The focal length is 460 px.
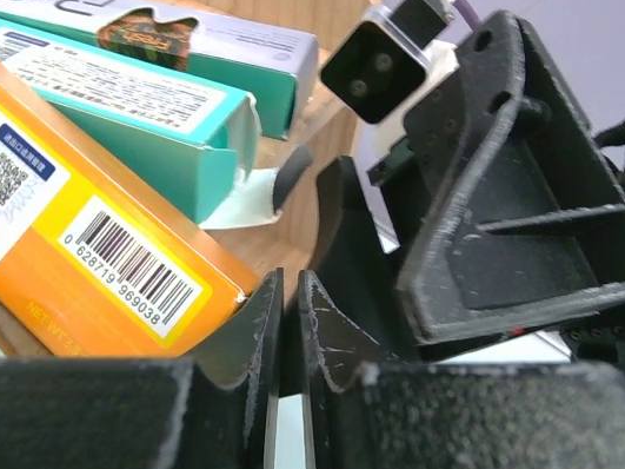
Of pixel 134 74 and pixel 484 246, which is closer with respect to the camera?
pixel 484 246

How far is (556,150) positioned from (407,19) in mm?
94

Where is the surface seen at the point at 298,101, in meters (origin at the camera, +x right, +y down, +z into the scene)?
(-0.008, -0.070, 0.235)

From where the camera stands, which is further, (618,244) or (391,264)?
(391,264)

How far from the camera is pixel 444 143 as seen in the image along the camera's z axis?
6.67 inches

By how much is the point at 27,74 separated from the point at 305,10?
0.194 m

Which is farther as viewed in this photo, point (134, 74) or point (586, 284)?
point (134, 74)

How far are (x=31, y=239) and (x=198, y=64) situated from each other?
0.432 feet

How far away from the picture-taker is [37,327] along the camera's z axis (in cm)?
12.2

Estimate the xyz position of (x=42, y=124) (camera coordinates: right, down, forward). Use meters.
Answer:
(-0.086, -0.035, 0.138)

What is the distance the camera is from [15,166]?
5.31 inches

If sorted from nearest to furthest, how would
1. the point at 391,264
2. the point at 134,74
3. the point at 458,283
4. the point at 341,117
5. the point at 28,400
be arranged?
the point at 28,400
the point at 458,283
the point at 391,264
the point at 134,74
the point at 341,117

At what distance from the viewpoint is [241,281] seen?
12.4 centimetres

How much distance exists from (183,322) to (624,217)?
123mm

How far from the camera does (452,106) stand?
0.168 m

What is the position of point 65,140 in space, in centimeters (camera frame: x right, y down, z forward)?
(-7.8, -2.9, 13.7)

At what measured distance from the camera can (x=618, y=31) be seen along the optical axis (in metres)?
0.516

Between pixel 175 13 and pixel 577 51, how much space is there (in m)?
0.509

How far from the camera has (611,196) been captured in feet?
0.426

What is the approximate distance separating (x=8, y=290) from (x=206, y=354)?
0.081m

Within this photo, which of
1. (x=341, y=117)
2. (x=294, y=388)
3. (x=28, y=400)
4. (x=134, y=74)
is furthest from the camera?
(x=341, y=117)

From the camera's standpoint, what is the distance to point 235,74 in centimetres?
22.2

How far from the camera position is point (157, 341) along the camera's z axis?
0.116 m
